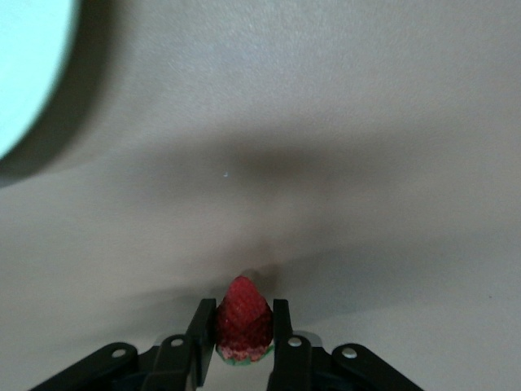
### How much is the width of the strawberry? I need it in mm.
25 mm.

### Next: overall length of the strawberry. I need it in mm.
38 mm.

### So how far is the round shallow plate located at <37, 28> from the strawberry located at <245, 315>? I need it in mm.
139 mm.

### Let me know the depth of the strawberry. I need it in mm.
139 mm.

